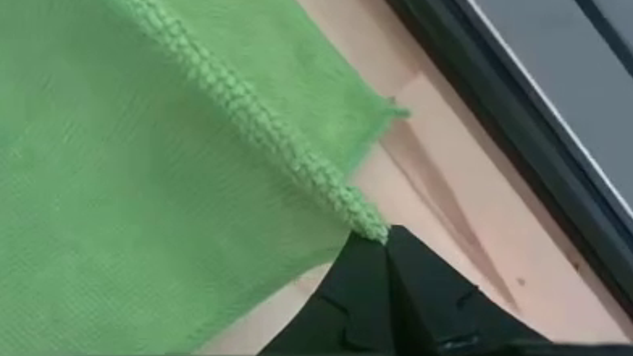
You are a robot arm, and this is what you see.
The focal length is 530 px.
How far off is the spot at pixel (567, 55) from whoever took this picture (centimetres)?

150.7 cm

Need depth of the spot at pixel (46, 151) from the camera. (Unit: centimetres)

16.4 cm

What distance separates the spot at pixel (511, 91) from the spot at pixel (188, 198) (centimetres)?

14.4 cm

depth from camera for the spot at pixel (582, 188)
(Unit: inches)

9.1 in

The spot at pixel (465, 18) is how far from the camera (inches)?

8.8 in

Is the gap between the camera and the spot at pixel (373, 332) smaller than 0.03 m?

Nope

